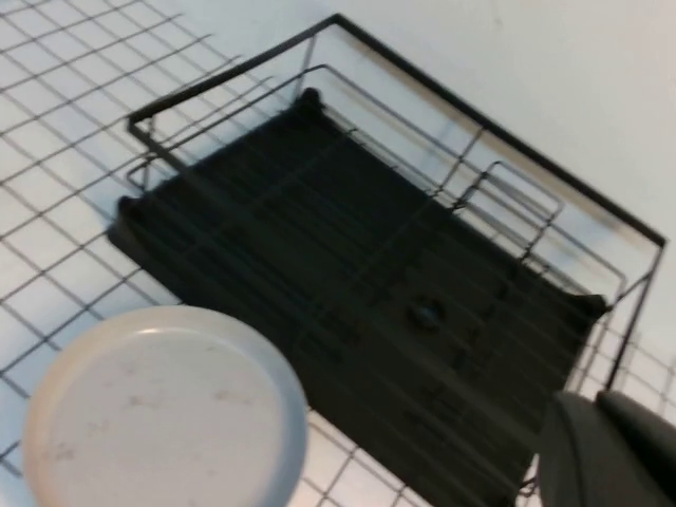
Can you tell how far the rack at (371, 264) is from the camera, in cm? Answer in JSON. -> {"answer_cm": 64.2}
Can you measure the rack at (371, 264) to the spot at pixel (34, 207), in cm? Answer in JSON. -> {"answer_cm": 31.4}
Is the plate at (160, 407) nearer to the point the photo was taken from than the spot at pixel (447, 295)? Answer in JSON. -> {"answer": true}
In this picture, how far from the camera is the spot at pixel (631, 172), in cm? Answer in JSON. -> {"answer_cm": 63.1}
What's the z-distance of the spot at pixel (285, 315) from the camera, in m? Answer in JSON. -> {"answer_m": 0.567}
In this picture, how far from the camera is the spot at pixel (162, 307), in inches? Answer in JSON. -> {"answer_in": 19.8}
